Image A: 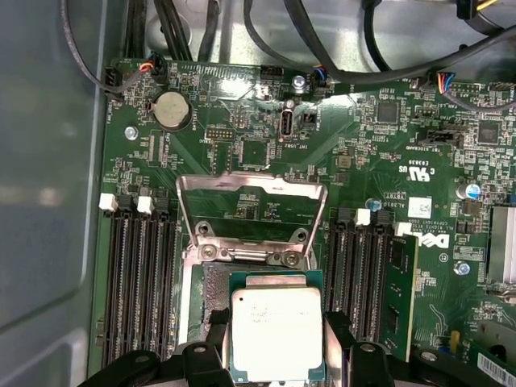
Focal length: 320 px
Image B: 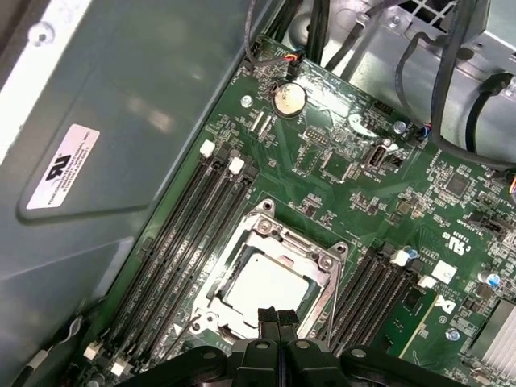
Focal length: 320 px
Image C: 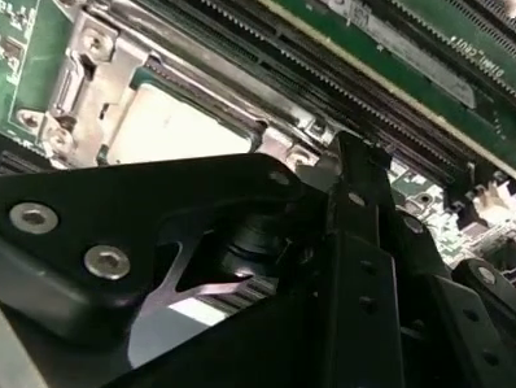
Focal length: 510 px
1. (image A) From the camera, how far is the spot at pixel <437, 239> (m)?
0.180 m.
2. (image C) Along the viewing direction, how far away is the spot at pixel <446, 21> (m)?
It's 0.126 m away.
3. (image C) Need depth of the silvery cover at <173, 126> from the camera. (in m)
Around 0.164 m.
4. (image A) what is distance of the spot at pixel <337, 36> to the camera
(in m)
I'd estimate 0.196 m.
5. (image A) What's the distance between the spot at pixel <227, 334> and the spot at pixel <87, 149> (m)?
They're about 0.125 m apart.
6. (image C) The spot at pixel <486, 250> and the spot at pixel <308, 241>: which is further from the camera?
The spot at pixel <486, 250>.
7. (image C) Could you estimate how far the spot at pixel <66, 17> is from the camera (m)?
It's roughly 0.154 m from the lens.
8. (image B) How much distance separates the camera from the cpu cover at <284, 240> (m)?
Estimated at 0.204 m.
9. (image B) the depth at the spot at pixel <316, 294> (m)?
Maybe 0.206 m.
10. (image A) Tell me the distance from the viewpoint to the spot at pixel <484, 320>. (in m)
About 0.158 m.
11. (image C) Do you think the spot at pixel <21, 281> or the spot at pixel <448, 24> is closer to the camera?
The spot at pixel <21, 281> is nearer.
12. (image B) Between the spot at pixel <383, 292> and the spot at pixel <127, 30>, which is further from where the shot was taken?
The farther one is the spot at pixel <383, 292>.
